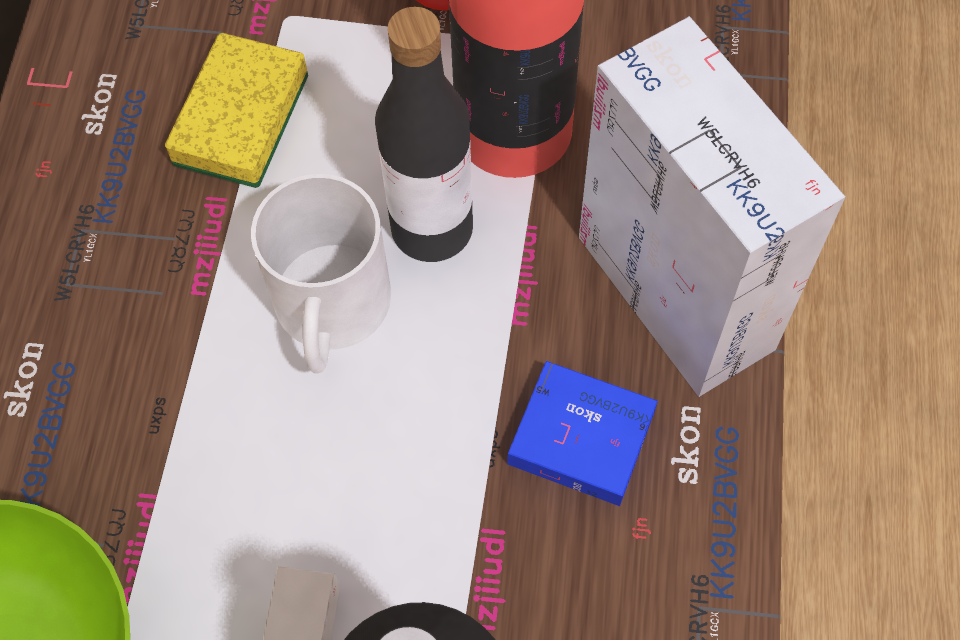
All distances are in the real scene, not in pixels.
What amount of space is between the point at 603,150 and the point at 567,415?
177 mm

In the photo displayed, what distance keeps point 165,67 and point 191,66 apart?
0.020 m

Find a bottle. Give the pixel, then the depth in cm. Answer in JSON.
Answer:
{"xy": [424, 144], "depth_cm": 83.5}

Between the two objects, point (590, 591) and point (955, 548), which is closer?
point (590, 591)

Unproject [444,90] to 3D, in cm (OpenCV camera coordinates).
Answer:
(-2.2, -13.9, 81.9)

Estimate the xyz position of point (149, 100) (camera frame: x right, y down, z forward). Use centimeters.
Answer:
(-25.3, -16.8, 103.3)

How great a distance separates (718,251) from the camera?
77.0cm

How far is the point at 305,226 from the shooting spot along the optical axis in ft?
3.077

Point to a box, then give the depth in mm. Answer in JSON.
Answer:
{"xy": [582, 433], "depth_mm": 889}

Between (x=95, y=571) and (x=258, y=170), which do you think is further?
(x=258, y=170)

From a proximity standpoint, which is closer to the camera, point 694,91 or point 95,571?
point 694,91

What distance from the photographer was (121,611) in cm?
81.1

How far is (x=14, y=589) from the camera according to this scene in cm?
86.2

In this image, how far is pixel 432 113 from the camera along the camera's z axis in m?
0.820

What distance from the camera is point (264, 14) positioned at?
106.7cm

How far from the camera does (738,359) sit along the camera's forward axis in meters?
0.901

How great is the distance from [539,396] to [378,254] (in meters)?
0.143

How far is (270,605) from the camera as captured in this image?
2.724 ft

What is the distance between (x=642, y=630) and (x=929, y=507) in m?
0.829
